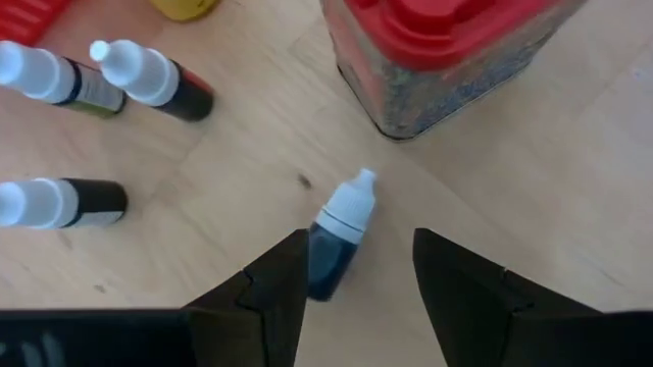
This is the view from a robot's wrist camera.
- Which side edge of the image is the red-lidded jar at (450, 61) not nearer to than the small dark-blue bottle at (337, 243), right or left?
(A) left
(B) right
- (A)
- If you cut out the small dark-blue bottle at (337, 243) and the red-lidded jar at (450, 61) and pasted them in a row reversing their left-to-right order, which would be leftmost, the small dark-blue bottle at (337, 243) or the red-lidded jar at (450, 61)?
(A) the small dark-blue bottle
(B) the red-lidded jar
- (B)
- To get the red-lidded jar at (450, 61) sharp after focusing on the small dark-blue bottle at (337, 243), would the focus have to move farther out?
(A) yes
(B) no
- (B)
